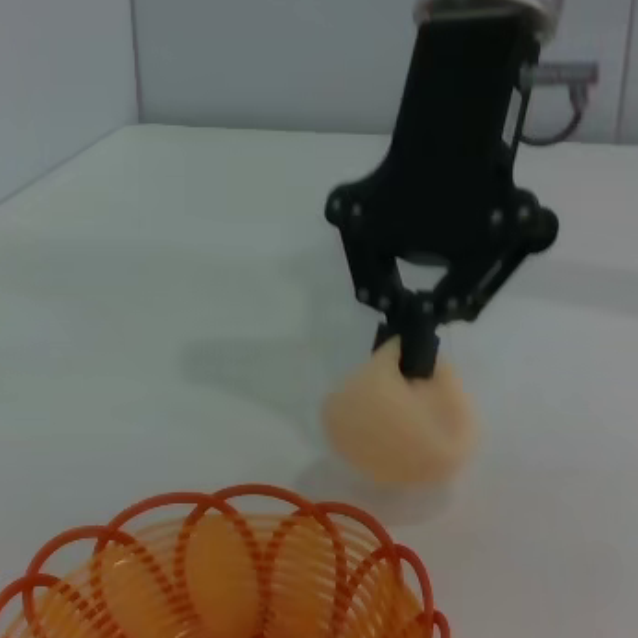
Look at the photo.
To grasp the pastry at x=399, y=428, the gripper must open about 5 centimeters.
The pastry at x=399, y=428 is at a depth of 43 centimeters.
